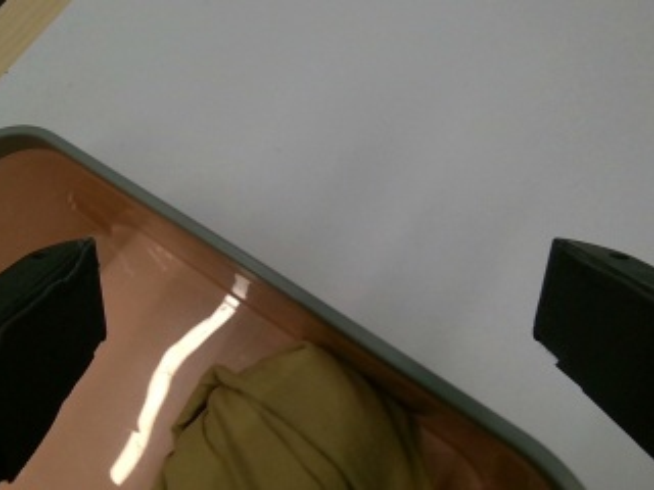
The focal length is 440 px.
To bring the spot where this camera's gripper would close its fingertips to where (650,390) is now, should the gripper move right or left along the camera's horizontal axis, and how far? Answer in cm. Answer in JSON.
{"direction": "right", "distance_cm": 4.9}

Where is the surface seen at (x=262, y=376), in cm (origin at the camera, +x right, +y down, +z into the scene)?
(-2.2, 4.4, 14.7)

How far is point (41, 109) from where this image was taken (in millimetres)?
297

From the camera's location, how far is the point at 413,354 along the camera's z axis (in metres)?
0.213

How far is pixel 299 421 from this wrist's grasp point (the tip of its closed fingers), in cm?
5.6

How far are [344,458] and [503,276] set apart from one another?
0.127 meters

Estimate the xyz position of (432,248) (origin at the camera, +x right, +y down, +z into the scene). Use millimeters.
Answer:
(53, 2, 231)

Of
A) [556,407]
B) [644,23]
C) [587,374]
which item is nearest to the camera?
[587,374]

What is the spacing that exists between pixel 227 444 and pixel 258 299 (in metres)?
0.067

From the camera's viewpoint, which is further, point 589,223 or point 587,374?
point 589,223

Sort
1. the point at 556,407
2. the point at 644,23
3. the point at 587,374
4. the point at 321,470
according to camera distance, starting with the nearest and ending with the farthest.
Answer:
the point at 587,374 → the point at 321,470 → the point at 556,407 → the point at 644,23

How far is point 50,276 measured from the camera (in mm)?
70

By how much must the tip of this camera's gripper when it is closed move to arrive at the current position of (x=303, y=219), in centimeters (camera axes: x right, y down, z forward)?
(-1.3, -2.1, 13.2)

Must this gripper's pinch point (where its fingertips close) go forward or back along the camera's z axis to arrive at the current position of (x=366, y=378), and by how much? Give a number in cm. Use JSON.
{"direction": "forward", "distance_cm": 4.8}

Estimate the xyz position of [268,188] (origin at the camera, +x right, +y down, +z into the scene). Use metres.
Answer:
(-0.034, -0.033, 0.255)

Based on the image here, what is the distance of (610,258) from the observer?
0.271 ft

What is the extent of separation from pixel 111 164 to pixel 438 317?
0.217m

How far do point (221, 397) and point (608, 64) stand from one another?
26.2 cm

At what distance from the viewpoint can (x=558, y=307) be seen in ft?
0.290

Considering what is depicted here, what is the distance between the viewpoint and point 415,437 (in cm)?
17.2

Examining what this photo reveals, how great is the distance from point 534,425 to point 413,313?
0.222 feet

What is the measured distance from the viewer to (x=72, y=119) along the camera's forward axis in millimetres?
290

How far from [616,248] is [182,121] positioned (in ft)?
0.814

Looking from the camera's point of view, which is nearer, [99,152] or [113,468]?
[113,468]

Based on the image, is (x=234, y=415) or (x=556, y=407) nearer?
(x=234, y=415)

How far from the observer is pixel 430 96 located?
26.2 cm

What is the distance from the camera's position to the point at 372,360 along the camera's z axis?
13.9cm
